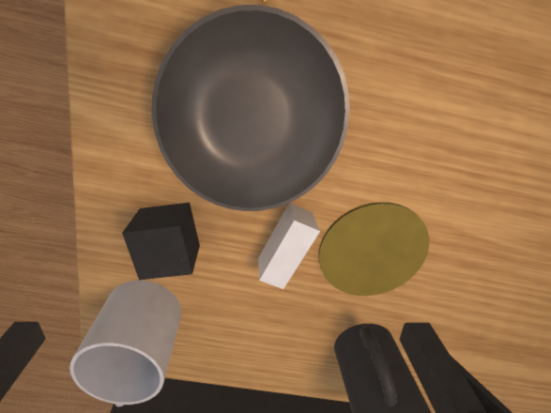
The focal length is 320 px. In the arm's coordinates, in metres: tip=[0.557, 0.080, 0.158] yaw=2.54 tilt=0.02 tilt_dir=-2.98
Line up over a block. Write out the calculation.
Block: pixel (287, 246)
Spot straight below the gripper: (239, 150)
Offset right in the picture ~ 0.038 m
Offset up in the picture ~ -0.072 m
Picture right, in the arm's axes = (cos(yaw), sin(yaw)) = (cos(2.54), sin(2.54)) = (-0.824, 0.566)
Picture up, in the arm's axes = (-sin(yaw), cos(yaw)) = (-0.566, -0.824)
Move = offset right * picture right + offset up * picture up = 0.038 * (-0.824, 0.566) + (-0.072) * (-0.566, -0.824) = (0.009, 0.081) m
New position = tip + move = (0.557, 0.080) + (0.009, 0.081) = (0.566, 0.161) m
Length of the move = sqrt(0.009**2 + 0.081**2) = 0.081 m
Already lined up (within 0.02 m)? 0.081 >= 0.02, so no
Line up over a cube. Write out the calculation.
Cube: pixel (162, 241)
Spot straight below the gripper: (239, 150)
Offset right in the picture ~ -0.061 m
Offset up in the picture ~ -0.060 m
Picture right, in the arm's axes = (cos(yaw), sin(yaw)) = (cos(2.54), sin(2.54)) = (-0.824, 0.566)
Picture up, in the arm's axes = (-sin(yaw), cos(yaw)) = (-0.566, -0.824)
Move = offset right * picture right + offset up * picture up = -0.061 * (-0.824, 0.566) + (-0.060) * (-0.566, -0.824) = (0.084, 0.015) m
New position = tip + move = (0.557, 0.080) + (0.084, 0.015) = (0.641, 0.095) m
Length of the move = sqrt(0.084**2 + 0.015**2) = 0.085 m
Already lined up (within 0.02 m)? 0.085 >= 0.02, so no
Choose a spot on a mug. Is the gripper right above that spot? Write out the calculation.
Mug: pixel (135, 328)
Spot straight below the gripper: (239, 150)
Offset right in the picture ~ -0.091 m
Offset up in the picture ~ -0.135 m
Picture right, in the arm's axes = (cos(yaw), sin(yaw)) = (cos(2.54), sin(2.54)) = (-0.824, 0.566)
Picture up, in the arm's axes = (-sin(yaw), cos(yaw)) = (-0.566, -0.824)
Move = offset right * picture right + offset up * picture up = -0.091 * (-0.824, 0.566) + (-0.135) * (-0.566, -0.824) = (0.151, 0.060) m
New position = tip + move = (0.557, 0.080) + (0.151, 0.060) = (0.708, 0.140) m
Length of the move = sqrt(0.151**2 + 0.060**2) = 0.162 m
Lined up (within 0.02 m)? 0.162 >= 0.02, so no
